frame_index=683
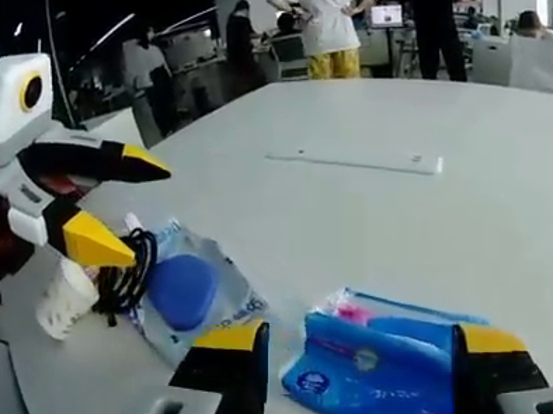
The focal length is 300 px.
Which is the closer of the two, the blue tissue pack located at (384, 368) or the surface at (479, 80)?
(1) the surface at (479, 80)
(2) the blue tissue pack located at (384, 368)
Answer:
(2) the blue tissue pack located at (384, 368)
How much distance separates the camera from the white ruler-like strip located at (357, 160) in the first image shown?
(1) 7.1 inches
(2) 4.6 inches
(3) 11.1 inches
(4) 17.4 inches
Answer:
(4) 17.4 inches
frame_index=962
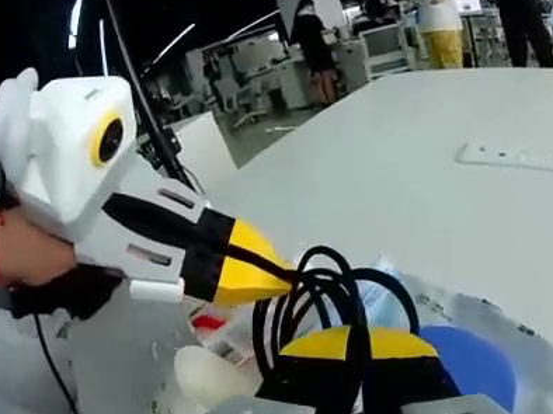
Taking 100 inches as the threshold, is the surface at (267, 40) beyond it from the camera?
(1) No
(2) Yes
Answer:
(2) Yes
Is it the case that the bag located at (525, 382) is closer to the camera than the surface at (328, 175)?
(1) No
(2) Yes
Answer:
(2) Yes
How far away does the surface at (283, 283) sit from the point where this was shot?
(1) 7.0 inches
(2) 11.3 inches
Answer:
(1) 7.0 inches
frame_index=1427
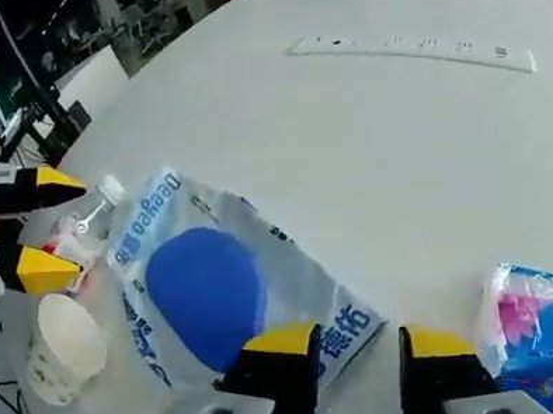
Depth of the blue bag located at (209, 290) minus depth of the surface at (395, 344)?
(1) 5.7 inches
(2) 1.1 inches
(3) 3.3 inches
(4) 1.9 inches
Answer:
(4) 1.9 inches
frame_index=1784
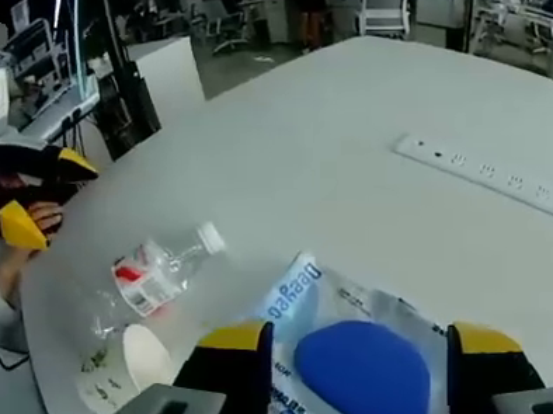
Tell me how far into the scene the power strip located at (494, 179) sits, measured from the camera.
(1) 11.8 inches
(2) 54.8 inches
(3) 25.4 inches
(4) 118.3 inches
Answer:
(1) 11.8 inches
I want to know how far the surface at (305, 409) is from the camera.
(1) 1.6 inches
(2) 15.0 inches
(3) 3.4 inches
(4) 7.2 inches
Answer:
(4) 7.2 inches
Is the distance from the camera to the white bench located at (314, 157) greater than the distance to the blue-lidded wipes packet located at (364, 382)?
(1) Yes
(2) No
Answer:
(1) Yes
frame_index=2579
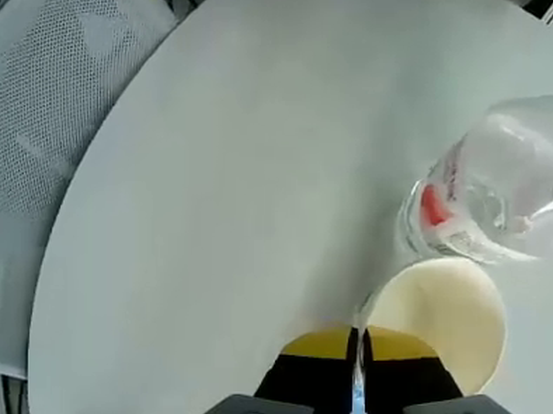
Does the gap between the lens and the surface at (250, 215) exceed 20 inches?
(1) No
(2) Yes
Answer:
(1) No
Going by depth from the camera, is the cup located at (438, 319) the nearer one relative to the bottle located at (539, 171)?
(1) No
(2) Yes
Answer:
(1) No
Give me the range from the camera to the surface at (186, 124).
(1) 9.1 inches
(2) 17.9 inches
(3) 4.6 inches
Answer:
(1) 9.1 inches
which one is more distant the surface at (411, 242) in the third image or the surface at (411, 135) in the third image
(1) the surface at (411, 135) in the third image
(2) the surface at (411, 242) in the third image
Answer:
(1) the surface at (411, 135) in the third image
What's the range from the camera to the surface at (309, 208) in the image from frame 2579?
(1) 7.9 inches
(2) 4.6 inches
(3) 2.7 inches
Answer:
(1) 7.9 inches
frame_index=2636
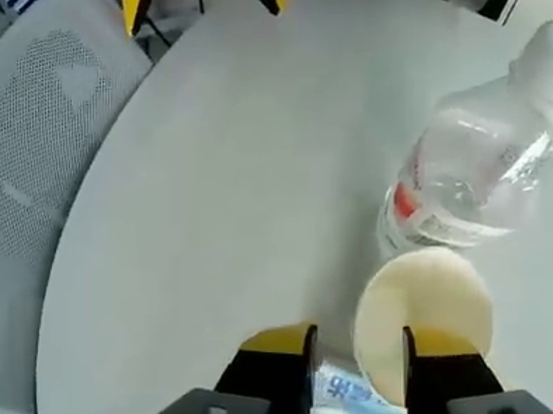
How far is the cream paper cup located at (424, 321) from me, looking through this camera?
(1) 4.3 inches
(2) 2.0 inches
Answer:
(1) 4.3 inches
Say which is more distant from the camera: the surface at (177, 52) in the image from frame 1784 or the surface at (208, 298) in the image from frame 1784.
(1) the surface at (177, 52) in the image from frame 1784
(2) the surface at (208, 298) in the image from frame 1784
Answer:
(1) the surface at (177, 52) in the image from frame 1784
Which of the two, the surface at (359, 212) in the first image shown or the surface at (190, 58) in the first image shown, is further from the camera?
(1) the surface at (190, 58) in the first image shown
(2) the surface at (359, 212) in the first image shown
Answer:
(1) the surface at (190, 58) in the first image shown
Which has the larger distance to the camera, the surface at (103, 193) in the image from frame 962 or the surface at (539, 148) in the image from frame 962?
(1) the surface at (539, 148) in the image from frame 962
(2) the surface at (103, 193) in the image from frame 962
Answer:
(1) the surface at (539, 148) in the image from frame 962
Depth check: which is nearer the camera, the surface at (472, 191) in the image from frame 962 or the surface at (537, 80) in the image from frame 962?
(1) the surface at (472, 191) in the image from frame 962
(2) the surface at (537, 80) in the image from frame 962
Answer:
(1) the surface at (472, 191) in the image from frame 962
